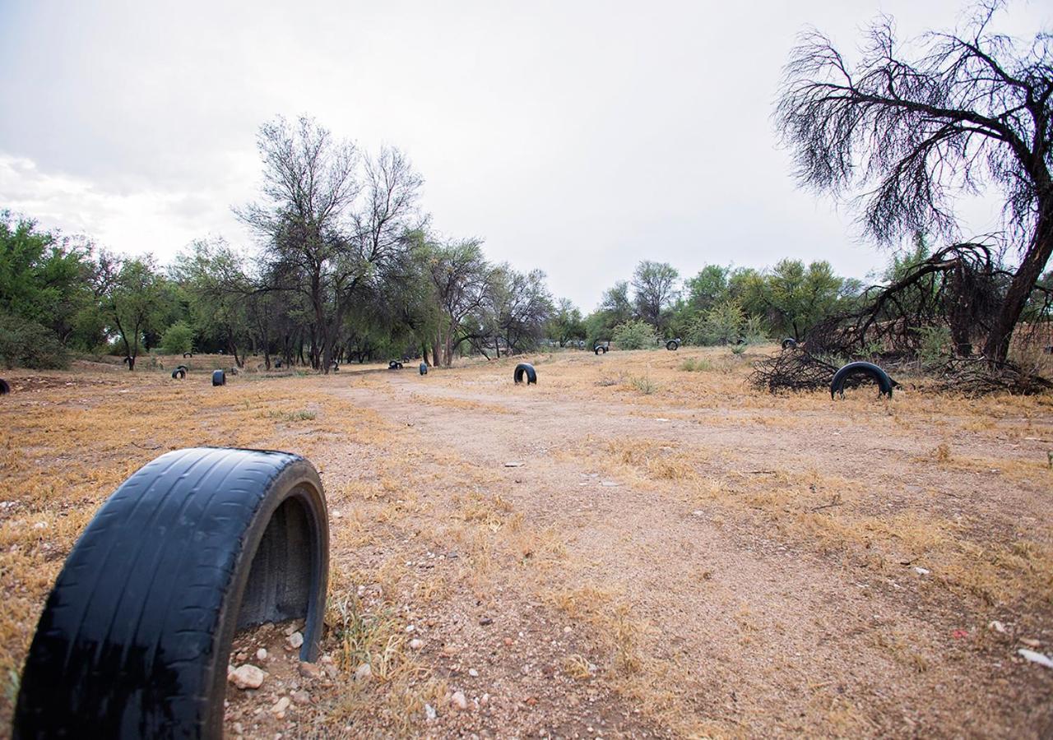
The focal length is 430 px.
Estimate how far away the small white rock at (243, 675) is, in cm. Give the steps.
Edge pixels: (227, 677), (264, 677)
True size: about 13.3 cm
Apparent size = 264 - 227 = 37 px
Distance from the camera = focal length * true size / apparent size = 430 * 13.3 / 37 = 154.6 cm
